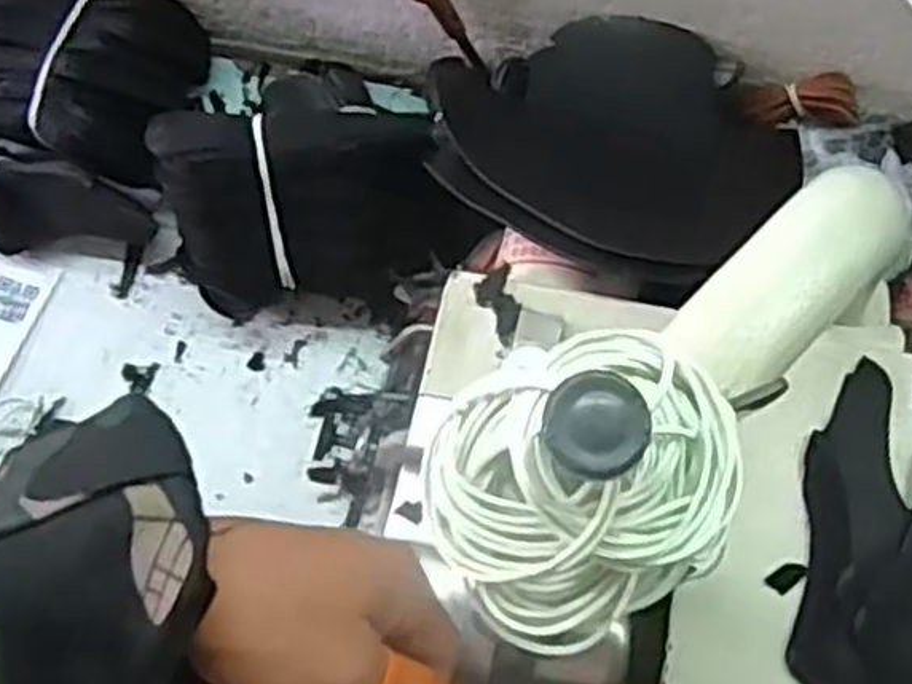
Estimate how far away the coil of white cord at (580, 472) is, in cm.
24.4
